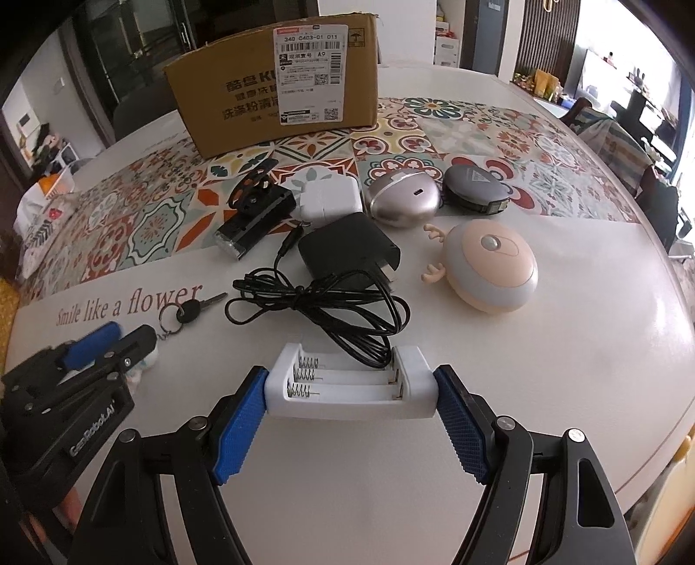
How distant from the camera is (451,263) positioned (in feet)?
0.52

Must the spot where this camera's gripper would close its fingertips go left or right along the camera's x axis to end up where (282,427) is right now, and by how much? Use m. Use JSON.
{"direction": "left", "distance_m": 0.041}

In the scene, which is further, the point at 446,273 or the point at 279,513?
the point at 446,273

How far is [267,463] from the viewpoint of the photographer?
0.428ft

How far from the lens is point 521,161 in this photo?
0.828ft

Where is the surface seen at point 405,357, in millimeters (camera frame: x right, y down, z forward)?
(25, 27, 123)

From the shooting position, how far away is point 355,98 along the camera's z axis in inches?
9.72

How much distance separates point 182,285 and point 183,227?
3.02 inches

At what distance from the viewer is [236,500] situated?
11.8 centimetres

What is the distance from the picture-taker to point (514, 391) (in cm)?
14.0

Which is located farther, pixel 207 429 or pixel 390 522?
pixel 390 522

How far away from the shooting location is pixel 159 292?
0.19 m

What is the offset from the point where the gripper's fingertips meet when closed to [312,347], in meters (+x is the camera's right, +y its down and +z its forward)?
(-0.025, -0.007, 0.034)

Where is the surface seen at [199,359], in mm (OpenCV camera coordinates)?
(-106, 42, 162)

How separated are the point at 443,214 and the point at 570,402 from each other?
179 millimetres

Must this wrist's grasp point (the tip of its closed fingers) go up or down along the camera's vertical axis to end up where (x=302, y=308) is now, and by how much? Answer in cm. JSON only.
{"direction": "up", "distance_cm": 3.1}

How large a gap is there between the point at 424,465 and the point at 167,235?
29.6 cm

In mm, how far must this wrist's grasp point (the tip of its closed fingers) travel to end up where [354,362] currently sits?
7

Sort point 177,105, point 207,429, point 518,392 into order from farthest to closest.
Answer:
point 177,105 > point 518,392 > point 207,429

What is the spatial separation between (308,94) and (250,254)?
0.20 meters

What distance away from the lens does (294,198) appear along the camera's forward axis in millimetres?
211

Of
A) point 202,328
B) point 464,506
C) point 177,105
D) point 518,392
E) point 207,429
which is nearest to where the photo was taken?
point 207,429

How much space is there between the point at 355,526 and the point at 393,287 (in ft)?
0.51

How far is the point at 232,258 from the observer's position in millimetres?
200

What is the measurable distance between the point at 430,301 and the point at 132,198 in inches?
16.41

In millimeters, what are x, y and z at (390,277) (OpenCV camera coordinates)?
(25, -14, 169)

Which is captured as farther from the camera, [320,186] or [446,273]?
[320,186]
